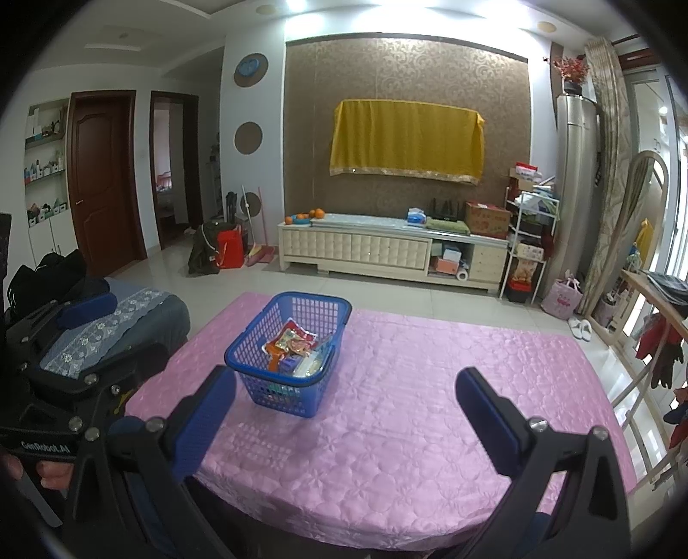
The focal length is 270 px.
Query: How far away from the viewer does the spot at pixel <126, 296> sit?
Result: roughly 0.80 m
Query: Checking: how far is the spot at pixel <493, 224> from the spot at pixel <222, 303>?
Result: roughly 1.97 m
Query: Estimate depth: the spot at pixel <493, 224>.
Result: roughly 1.63 m
Query: How far is the spot at pixel <416, 210> from me, looking through this camera?
Result: roughly 1.86 m
Query: How far away does the spot at pixel <254, 236> sit from the point where this was shot?
Result: roughly 2.36 m
Query: The spot at pixel <214, 237> and the spot at pixel <222, 303>: which one is nearer to the camera?
Result: the spot at pixel <222, 303>
